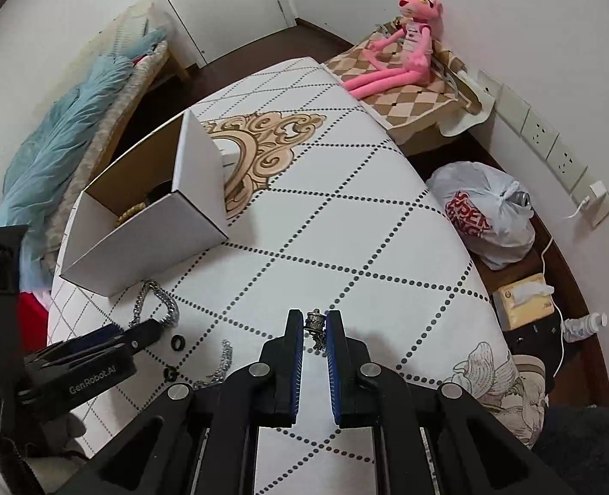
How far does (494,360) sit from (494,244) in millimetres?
434

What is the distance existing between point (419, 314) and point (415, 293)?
0.014 meters

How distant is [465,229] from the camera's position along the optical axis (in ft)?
1.466

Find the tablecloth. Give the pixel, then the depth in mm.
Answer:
(359, 225), 185 mm

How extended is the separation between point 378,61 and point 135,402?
92.4cm

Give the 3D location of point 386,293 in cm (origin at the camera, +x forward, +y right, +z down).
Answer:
(15.8, 5.1, 2.9)

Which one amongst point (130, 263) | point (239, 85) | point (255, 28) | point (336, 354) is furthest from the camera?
point (255, 28)

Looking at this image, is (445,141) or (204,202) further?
(445,141)

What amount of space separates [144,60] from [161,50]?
0.278m

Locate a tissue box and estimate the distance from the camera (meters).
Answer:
[526, 297], 0.390 meters

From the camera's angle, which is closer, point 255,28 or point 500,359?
point 500,359

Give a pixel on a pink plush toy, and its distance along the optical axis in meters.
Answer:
(420, 61), 0.452 meters

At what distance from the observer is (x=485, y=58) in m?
0.382

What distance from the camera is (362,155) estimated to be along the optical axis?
21.3cm

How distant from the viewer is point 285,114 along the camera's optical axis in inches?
10.83

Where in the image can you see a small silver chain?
[313, 323]

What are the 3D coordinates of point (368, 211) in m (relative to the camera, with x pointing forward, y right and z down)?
(0.188, 0.046, -0.027)

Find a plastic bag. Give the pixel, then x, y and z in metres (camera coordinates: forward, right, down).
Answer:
(488, 211), at (0.408, 0.344, -0.068)

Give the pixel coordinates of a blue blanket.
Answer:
(59, 139)

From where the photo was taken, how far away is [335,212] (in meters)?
0.196

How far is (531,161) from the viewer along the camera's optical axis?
1.346 ft

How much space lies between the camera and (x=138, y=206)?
274 millimetres

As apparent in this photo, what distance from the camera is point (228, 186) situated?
0.807 feet
